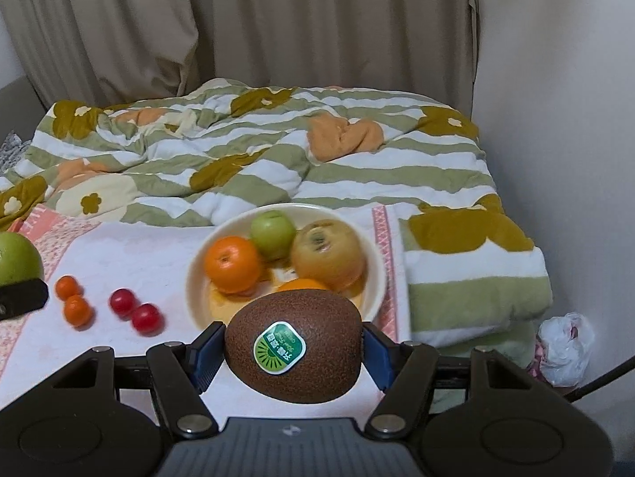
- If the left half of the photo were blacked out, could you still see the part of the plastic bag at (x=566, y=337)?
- yes
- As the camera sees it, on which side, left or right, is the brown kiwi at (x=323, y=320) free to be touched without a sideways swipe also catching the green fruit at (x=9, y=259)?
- right
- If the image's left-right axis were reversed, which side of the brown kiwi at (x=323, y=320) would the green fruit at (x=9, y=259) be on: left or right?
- right
